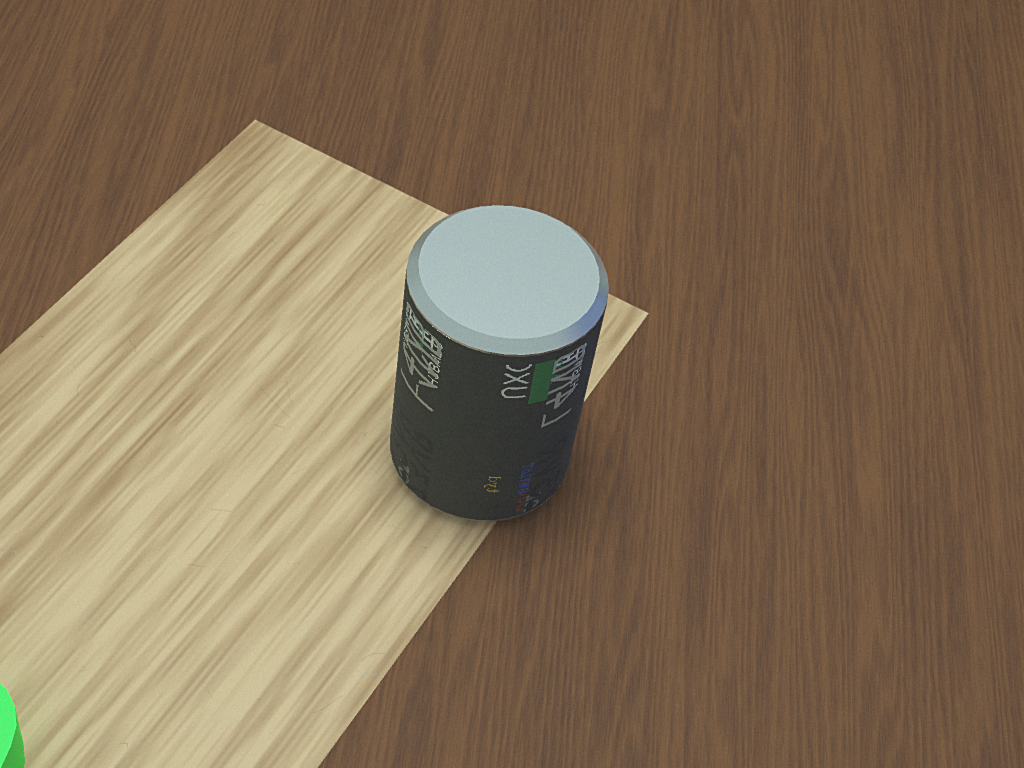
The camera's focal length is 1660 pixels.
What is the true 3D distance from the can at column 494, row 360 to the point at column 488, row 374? 8 mm
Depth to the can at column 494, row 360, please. 583 mm
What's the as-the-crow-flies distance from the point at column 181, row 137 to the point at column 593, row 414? 243 mm
